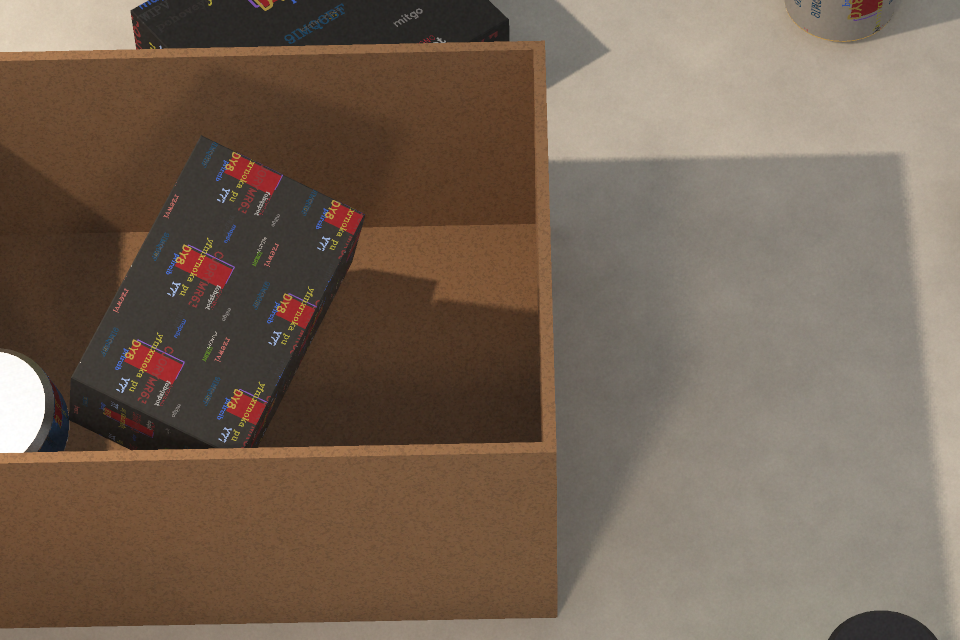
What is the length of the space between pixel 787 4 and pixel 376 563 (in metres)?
0.54

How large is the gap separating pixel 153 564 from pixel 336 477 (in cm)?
13.8

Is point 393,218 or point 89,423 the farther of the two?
point 393,218

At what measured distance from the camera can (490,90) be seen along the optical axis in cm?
206.7

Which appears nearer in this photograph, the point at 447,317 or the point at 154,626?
the point at 154,626

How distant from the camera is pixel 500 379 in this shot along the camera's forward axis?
209.8 centimetres

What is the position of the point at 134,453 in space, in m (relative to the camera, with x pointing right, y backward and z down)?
(-0.189, -1.867, 0.073)

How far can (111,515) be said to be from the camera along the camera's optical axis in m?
1.91

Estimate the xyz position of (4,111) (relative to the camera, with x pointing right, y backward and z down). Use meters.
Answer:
(-0.290, -2.079, -0.127)

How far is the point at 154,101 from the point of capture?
207.3 centimetres

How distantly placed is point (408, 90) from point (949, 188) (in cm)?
36.9

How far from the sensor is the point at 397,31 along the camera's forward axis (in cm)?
219.6

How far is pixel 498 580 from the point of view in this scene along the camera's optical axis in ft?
6.45

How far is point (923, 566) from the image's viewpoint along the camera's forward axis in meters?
2.01

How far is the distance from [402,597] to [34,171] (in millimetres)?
374

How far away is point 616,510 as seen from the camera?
2042 mm

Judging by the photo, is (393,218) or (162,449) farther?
(393,218)

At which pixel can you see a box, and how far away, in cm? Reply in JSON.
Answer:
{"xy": [215, 308], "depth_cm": 190.4}
